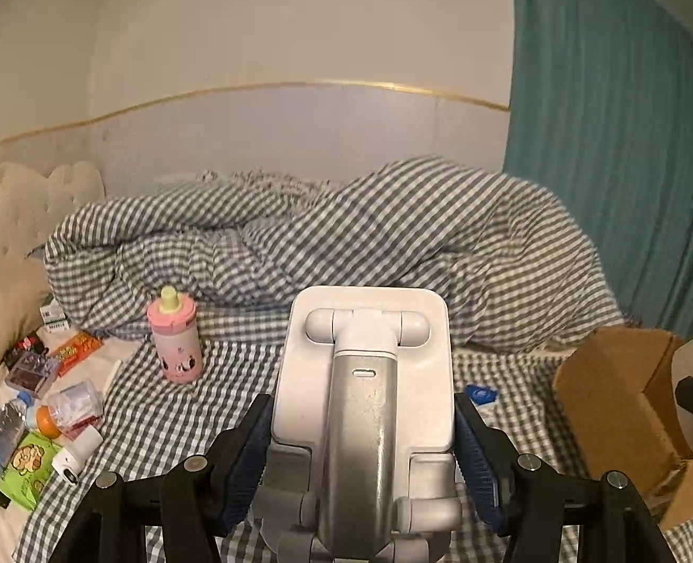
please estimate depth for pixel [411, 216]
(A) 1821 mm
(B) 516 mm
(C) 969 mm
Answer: (B)
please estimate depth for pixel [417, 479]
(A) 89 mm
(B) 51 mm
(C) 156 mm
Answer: (A)
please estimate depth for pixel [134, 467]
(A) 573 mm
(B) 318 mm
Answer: (B)
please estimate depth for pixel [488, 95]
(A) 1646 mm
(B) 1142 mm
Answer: (B)
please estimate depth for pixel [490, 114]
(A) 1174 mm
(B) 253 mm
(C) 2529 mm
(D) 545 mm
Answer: (A)
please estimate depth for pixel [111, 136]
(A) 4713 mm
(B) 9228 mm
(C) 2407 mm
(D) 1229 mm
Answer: (D)
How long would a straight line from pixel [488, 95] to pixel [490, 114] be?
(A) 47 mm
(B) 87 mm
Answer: (B)
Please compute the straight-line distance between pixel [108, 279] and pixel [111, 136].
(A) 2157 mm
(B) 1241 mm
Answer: (B)
